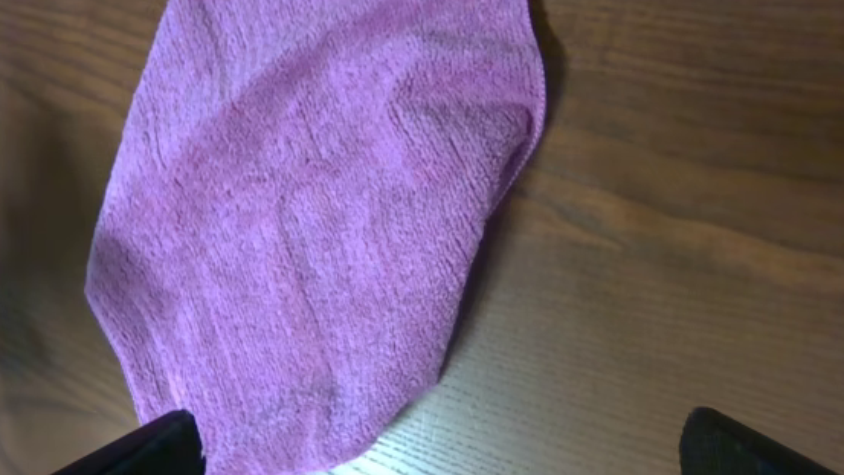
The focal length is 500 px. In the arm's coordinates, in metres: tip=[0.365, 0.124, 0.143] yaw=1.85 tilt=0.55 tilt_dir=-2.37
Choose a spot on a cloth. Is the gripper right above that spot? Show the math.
Cloth: at (335, 122)
Spot straight below the gripper: (520, 355)
Gap right in the picture ≈ -0.096 m
Gap up in the picture ≈ 0.119 m
Picture right, in the arm's axes = (cos(yaw), sin(yaw)) = (cos(1.85), sin(1.85)) = (-0.276, 0.961)
Picture up, in the arm's axes = (-sin(yaw), cos(yaw)) = (-0.961, -0.276)
Move = gap right × picture right + gap up × picture up = -0.096 × (-0.276, 0.961) + 0.119 × (-0.961, -0.276) = (-0.088, -0.125) m
New position = tip + move = (0.365, 0.124) + (-0.088, -0.125) = (0.277, -0.001) m
Length of the move = √((-0.088)² + (-0.125)²) = 0.153 m
Lined up (within 0.02 m)? 0.153 ≥ 0.02, so no
